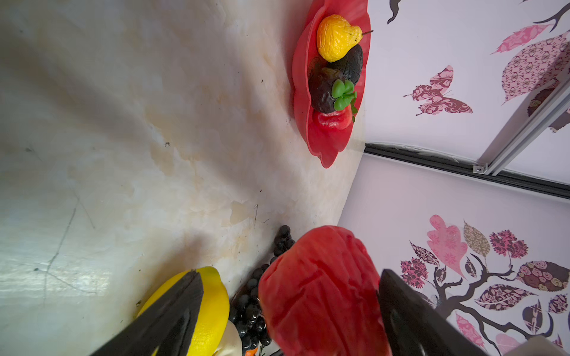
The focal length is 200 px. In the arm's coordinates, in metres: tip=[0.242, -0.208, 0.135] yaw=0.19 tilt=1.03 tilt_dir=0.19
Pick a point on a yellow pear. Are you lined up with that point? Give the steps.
Yellow pear: at (339, 36)
Spot straight below the gripper: (149, 203)
Gap right in the image ~ 0.259 m
Gap up in the image ~ 0.119 m
Image right, in the arm's axes = (cos(yaw), sin(yaw)) = (cos(0.19), sin(0.19)) = (0.982, 0.189)
Image up, in the arm's axes = (-sin(yaw), cos(yaw)) = (-0.189, 0.982)
Move = gap right * image right + gap up * image up = 0.259 * (0.982, 0.189) + 0.119 * (-0.189, 0.982) = (0.232, 0.166) m
Target = tip + move = (0.242, -0.208) + (0.232, 0.166) = (0.474, -0.042) m
Length of the move = sqrt(0.232**2 + 0.166**2) = 0.285 m
Lined up (within 0.02 m)? 0.285 >= 0.02, so no
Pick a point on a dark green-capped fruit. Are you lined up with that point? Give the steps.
Dark green-capped fruit: at (321, 82)
Spot straight below the gripper: (149, 203)
Gap right in the image ~ 0.233 m
Gap up in the image ~ 0.066 m
Image right, in the arm's axes = (cos(yaw), sin(yaw)) = (cos(0.19), sin(0.19)) = (0.982, 0.189)
Image up, in the arm's axes = (-sin(yaw), cos(yaw)) = (-0.189, 0.982)
Move = gap right * image right + gap up * image up = 0.233 * (0.982, 0.189) + 0.066 * (-0.189, 0.982) = (0.216, 0.109) m
Target = tip + move = (0.242, -0.208) + (0.216, 0.109) = (0.458, -0.099) m
Length of the move = sqrt(0.216**2 + 0.109**2) = 0.242 m
Lined up (within 0.02 m)? 0.242 >= 0.02, so no
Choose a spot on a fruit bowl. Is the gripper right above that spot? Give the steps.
Fruit bowl: at (325, 142)
Spot straight below the gripper: (149, 203)
Gap right in the image ~ 0.273 m
Gap up in the image ~ -0.030 m (as if seen from straight overhead; perspective puts the point's pixel above the landing spot)
Image right, in the arm's axes = (cos(yaw), sin(yaw)) = (cos(0.19), sin(0.19)) = (0.982, 0.189)
Image up, in the arm's axes = (-sin(yaw), cos(yaw)) = (-0.189, 0.982)
Move = gap right * image right + gap up * image up = 0.273 * (0.982, 0.189) + (-0.030) * (-0.189, 0.982) = (0.274, 0.022) m
Target = tip + move = (0.242, -0.208) + (0.274, 0.022) = (0.516, -0.186) m
Length of the move = sqrt(0.274**2 + 0.022**2) = 0.275 m
Lined up (within 0.02 m)? 0.275 >= 0.02, so no
